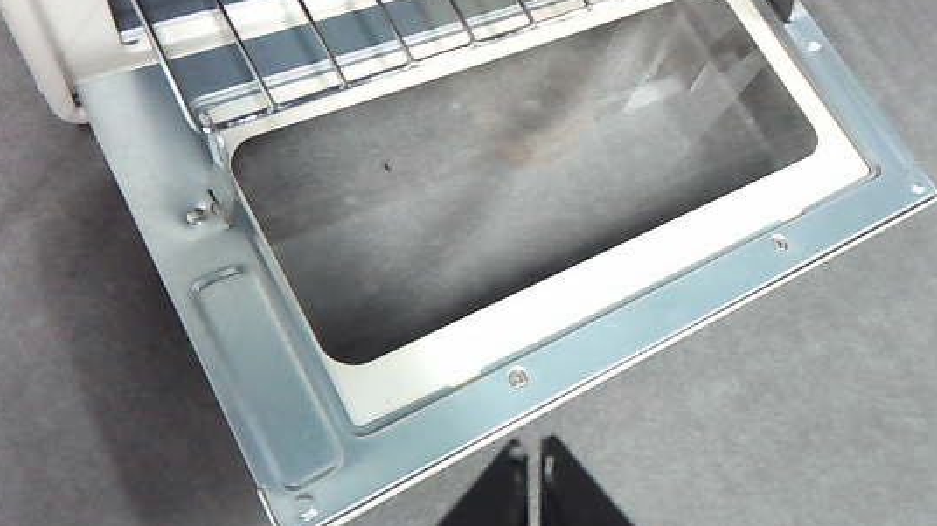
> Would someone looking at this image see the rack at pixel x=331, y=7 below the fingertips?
No.
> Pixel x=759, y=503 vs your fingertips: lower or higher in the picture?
Lower.
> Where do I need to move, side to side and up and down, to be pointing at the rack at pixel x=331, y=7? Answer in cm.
7.4 cm left; 6.1 cm up.
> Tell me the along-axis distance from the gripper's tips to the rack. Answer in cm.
18.8 cm.
